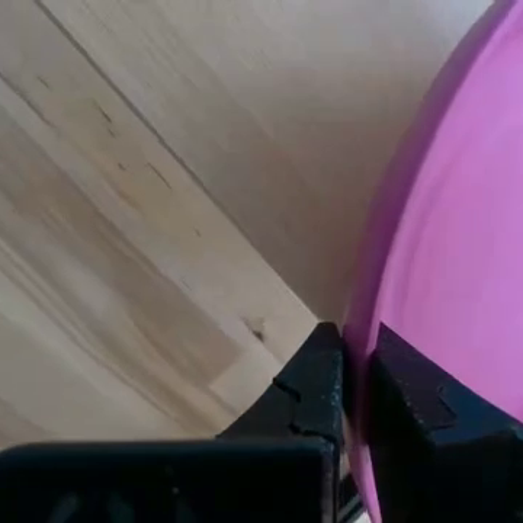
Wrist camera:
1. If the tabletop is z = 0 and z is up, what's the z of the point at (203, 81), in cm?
14.7 centimeters
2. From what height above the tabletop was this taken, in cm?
28.9 centimeters
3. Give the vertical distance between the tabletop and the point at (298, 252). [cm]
14.7 centimeters
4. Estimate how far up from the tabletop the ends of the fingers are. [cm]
20.0 centimeters
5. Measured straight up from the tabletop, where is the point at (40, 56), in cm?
0.0 centimeters
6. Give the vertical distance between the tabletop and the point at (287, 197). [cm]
14.8 centimeters
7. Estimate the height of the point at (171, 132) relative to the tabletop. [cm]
14.7 centimeters
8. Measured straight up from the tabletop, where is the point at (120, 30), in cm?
14.7 centimeters
